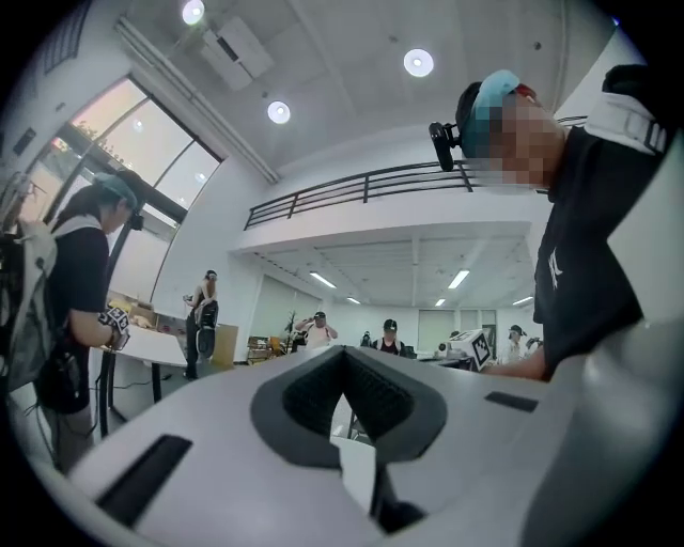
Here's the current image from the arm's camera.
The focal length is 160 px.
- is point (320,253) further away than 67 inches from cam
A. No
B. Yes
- B
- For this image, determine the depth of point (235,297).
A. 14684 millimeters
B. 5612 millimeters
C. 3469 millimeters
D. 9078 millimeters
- C
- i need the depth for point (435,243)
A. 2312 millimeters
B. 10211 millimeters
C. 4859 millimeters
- A
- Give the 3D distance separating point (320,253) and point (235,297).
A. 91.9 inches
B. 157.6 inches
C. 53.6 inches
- A
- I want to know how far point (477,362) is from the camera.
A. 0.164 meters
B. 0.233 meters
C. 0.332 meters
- B
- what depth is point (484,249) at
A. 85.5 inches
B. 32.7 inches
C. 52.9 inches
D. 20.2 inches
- A
